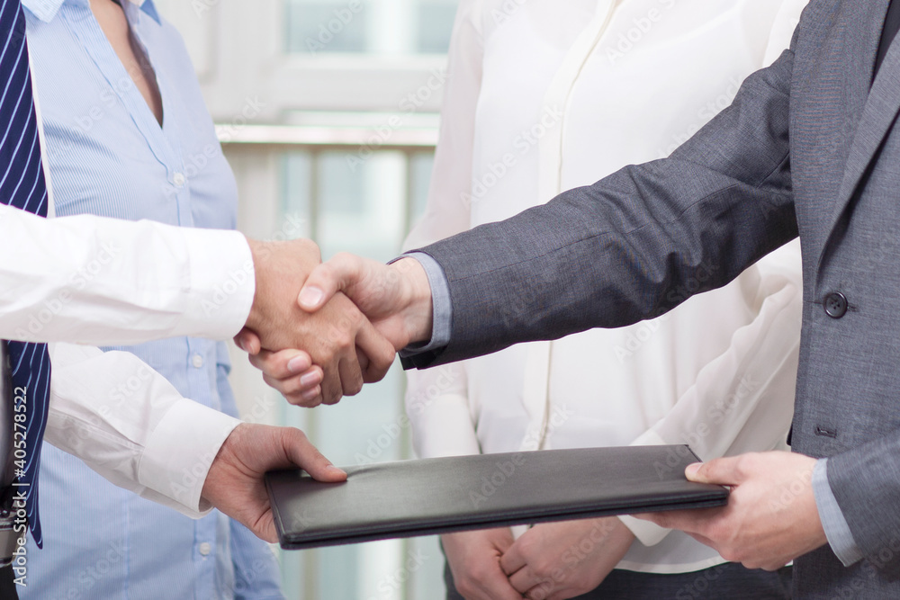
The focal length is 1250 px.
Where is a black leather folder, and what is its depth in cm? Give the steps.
Position in the image: (481, 493)
Endpoints: (273, 511), (726, 489)
Size in the image = sqrt((726 - 273)**2 + (511 - 489)**2) = 454 px
Physical size ~ 31.0 cm
Depth = focal length * physical size / size in the image = 1250 * 31.0 / 454 = 85.4 cm
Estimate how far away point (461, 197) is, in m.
1.266
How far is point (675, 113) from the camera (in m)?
1.077
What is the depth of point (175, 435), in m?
1.039
